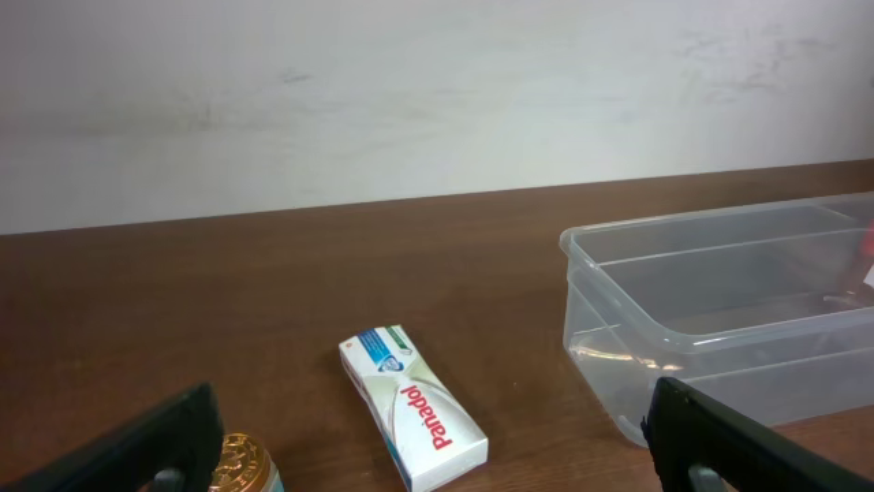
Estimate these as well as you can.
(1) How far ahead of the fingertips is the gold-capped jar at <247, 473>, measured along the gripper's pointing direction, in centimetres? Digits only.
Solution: 7.0
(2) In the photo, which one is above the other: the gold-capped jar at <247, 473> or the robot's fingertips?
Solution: the robot's fingertips
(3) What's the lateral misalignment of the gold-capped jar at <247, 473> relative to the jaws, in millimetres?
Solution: 90 left
